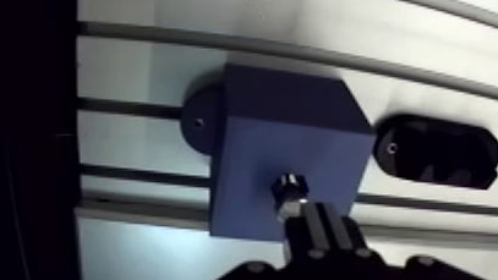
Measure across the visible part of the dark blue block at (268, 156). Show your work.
Real span: about 7.5 cm
Endpoints: (217, 149), (363, 169)
Apparent span = sqrt((363 - 217)^2 + (169 - 149)^2) = 147 px
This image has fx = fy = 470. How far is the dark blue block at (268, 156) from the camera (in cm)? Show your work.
Depth = focal length * real span / apparent span = 470 * 7.5 / 147 = 24.0 cm
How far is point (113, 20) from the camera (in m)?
0.255
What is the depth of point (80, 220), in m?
0.320
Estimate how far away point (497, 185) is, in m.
0.333
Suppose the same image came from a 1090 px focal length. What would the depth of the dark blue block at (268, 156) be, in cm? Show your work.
Depth = focal length * real span / apparent span = 1090 * 7.5 / 147 = 55.6 cm
